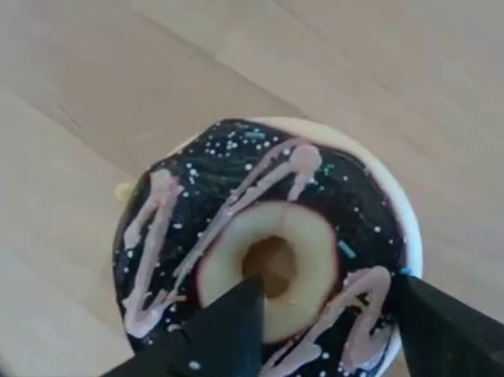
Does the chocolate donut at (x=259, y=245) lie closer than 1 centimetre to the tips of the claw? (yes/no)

no

